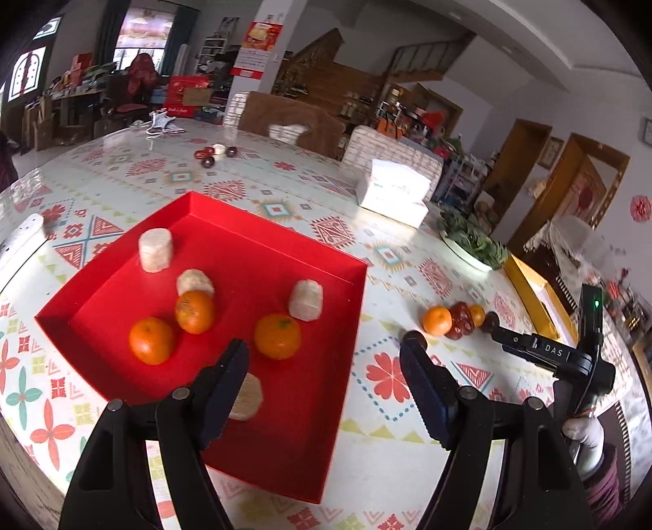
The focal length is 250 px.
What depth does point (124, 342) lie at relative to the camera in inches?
5.62

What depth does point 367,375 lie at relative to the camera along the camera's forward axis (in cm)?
21.0

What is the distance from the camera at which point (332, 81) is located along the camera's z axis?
3103mm

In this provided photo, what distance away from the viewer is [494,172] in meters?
3.040

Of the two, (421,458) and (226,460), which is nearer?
(226,460)

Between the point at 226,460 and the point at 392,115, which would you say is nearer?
the point at 226,460

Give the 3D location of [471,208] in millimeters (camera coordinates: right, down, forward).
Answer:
(2319, -1050, 3387)

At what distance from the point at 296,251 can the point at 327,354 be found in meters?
0.123

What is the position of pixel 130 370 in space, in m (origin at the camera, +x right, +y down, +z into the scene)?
(-0.141, 0.069, 0.131)

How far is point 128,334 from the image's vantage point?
0.149 m

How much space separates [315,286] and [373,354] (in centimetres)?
8.6

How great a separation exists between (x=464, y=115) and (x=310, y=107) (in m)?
4.472

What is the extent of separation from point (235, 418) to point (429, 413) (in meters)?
0.114

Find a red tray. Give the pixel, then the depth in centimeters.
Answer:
(265, 460), 12.7 centimeters

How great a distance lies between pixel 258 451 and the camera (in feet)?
0.427

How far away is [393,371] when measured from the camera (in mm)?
222

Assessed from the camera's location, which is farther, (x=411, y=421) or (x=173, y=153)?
(x=173, y=153)

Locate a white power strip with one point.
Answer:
(20, 244)

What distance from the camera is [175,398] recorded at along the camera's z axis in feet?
0.210
